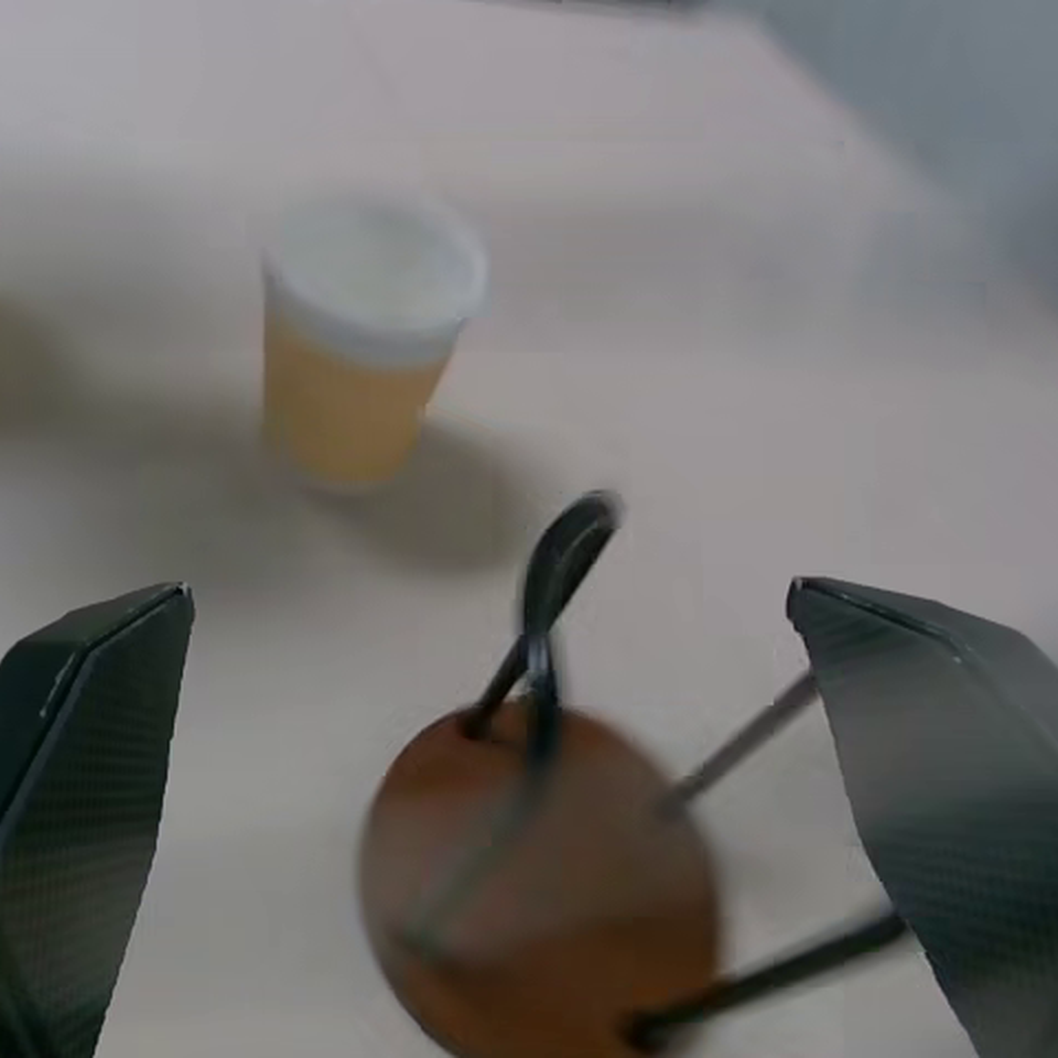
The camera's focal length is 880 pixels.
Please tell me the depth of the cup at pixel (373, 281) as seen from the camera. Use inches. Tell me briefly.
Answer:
The cup at pixel (373, 281) is at a depth of 10.5 in.
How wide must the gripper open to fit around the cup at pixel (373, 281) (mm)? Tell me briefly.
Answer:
The estimated width of the cup at pixel (373, 281) is 61 mm.
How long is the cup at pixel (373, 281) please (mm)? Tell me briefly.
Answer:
The length of the cup at pixel (373, 281) is about 99 mm.
